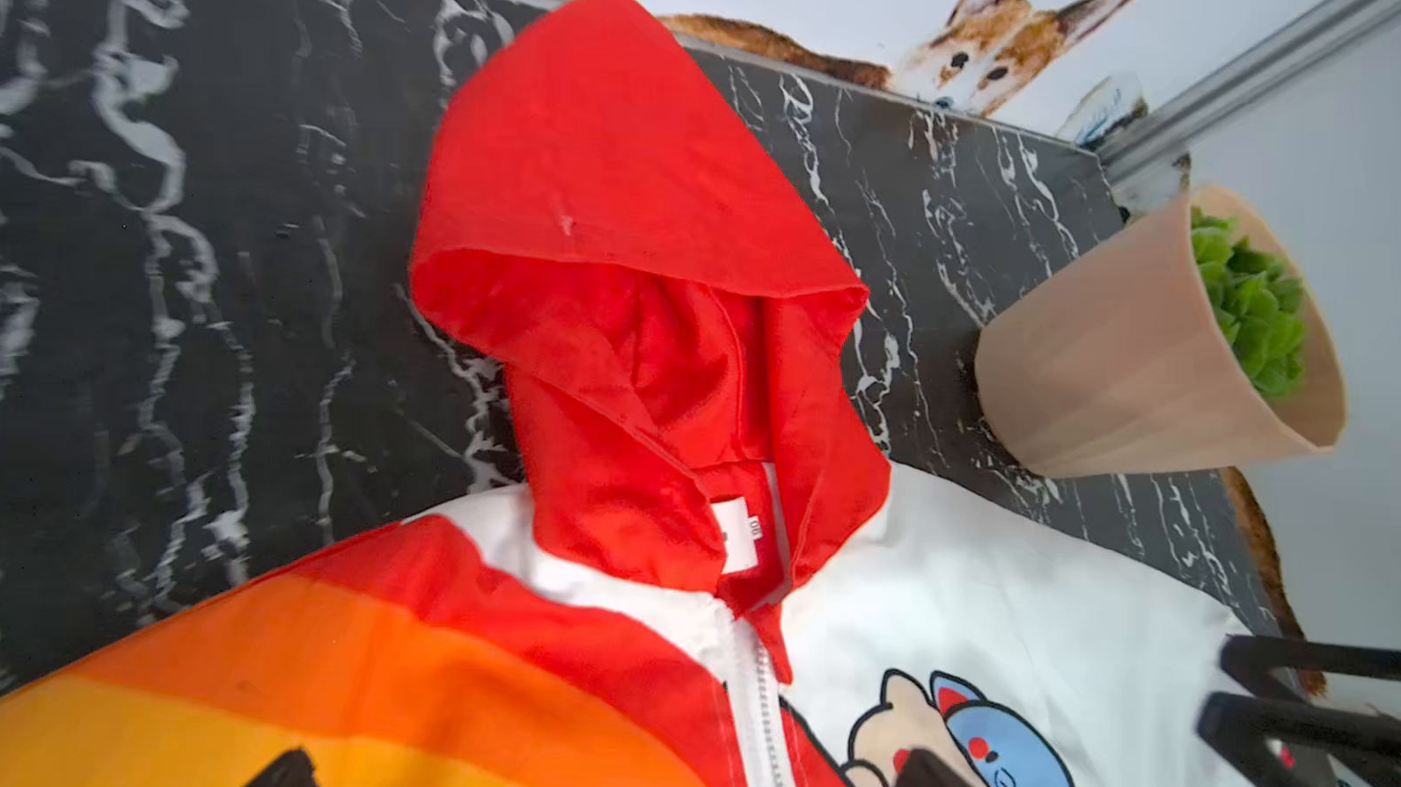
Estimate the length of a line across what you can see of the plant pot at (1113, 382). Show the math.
Physical size: about 12.4 cm
Opposite edges: (1137, 219), (1173, 471)
Apparent size = sqrt((1173 - 1137)^2 + (471 - 219)^2) = 255 px
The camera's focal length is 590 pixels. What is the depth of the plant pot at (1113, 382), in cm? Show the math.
Distance from the camera = focal length * physical size / apparent size = 590 * 12.4 / 255 = 28.7 cm
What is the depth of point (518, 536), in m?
0.219
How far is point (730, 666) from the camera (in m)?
0.247
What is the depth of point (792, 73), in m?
0.392
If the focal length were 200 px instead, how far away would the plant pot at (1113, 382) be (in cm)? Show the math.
Distance from the camera = focal length * physical size / apparent size = 200 * 12.4 / 255 = 9.7 cm
